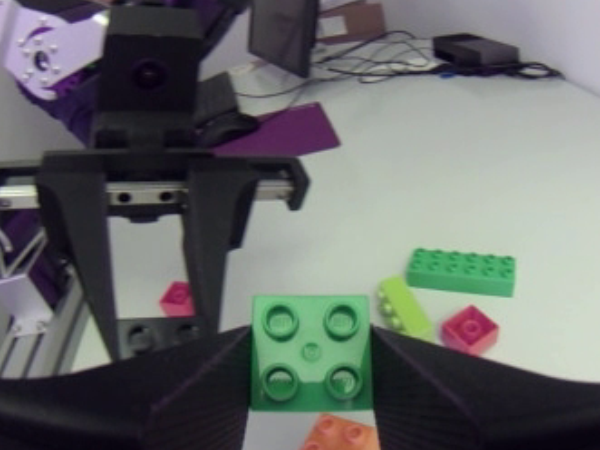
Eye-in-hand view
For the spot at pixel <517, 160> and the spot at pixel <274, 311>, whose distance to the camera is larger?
the spot at pixel <517, 160>
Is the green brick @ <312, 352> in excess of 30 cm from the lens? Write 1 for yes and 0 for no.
0
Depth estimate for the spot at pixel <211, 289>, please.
roughly 14.6 cm
